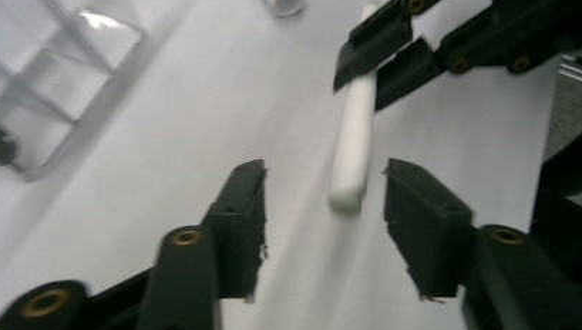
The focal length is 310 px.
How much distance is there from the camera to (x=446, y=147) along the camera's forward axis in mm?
198

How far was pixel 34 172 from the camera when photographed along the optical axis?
0.18 meters

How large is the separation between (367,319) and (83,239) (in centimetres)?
16.1

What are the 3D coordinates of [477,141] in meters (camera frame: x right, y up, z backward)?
(0.122, 0.015, -0.199)

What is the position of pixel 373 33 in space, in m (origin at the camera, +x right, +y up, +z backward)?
(0.035, 0.055, -0.129)

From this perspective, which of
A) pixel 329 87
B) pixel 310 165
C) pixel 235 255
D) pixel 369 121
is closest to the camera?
pixel 235 255

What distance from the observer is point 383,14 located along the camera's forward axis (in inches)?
4.95

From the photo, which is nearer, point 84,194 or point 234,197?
point 234,197

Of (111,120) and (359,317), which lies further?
(111,120)

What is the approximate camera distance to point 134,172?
18.6 centimetres

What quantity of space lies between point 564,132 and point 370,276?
1023mm

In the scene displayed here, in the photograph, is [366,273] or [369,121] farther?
[366,273]

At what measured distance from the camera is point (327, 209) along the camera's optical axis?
181mm

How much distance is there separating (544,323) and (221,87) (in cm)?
19.9

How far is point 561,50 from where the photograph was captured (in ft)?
0.39

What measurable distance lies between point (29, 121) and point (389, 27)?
8.61 inches

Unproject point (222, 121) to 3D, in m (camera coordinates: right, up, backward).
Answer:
(-0.044, 0.028, -0.199)

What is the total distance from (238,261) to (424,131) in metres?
0.17

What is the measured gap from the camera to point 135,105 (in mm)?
202

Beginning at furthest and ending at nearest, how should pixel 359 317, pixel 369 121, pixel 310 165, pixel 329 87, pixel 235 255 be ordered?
pixel 329 87
pixel 310 165
pixel 359 317
pixel 369 121
pixel 235 255

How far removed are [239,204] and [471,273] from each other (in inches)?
2.22

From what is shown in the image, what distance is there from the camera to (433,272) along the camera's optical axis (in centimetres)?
7.3

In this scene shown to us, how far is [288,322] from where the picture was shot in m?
0.16
